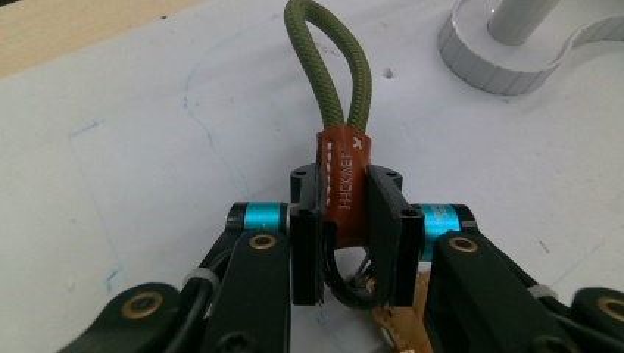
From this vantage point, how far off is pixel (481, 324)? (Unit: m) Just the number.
0.049
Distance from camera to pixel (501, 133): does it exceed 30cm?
No
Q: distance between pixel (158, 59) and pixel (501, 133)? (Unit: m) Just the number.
0.172
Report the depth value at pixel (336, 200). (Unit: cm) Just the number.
8.8
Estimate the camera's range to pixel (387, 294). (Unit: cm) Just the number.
7.6
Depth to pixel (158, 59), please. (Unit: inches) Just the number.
6.3
